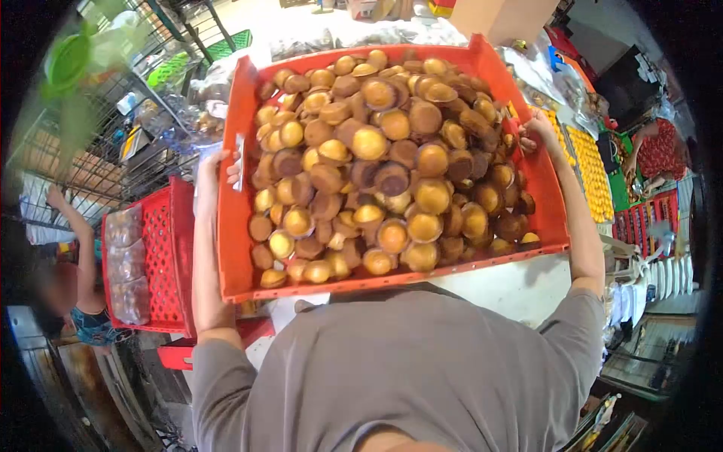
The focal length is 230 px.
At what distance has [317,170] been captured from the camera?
0.296 m

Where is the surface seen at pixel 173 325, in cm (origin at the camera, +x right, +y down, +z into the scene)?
(-64.8, 34.3, 58.7)

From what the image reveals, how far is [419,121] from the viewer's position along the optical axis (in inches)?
11.24

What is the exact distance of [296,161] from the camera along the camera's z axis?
325mm

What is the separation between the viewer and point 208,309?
0.278 metres

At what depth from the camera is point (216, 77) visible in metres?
0.517

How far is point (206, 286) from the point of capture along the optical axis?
283 mm

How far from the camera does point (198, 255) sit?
0.286 metres

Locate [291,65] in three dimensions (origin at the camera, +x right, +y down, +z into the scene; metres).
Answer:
(-0.140, -0.362, 0.405)

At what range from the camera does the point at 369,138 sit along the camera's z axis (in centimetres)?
28.3

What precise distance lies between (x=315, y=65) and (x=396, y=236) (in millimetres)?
403

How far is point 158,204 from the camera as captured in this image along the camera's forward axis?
63.3 centimetres

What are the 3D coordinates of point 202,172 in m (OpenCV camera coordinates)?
(-0.220, -0.083, 0.275)
